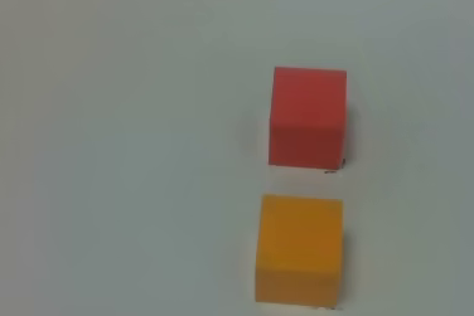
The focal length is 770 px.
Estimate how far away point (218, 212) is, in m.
0.423
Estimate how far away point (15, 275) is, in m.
0.398
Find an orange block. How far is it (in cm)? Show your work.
Location: (299, 251)
Edges: (296, 303), (304, 198)
Size in the image = sqrt((304 - 296)**2 + (303 - 198)**2) = 105 px
Real size ~ 5.4 cm
Depth = focal length * real size / size in the image = 770 * 5.4 / 105 = 39.6 cm
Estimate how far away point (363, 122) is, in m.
0.462
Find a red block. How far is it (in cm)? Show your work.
Location: (308, 103)
Edges: (304, 166), (312, 69)
Size in the image = sqrt((312 - 304)**2 + (166 - 69)**2) = 97 px
Real size ~ 5.4 cm
Depth = focal length * real size / size in the image = 770 * 5.4 / 97 = 42.9 cm
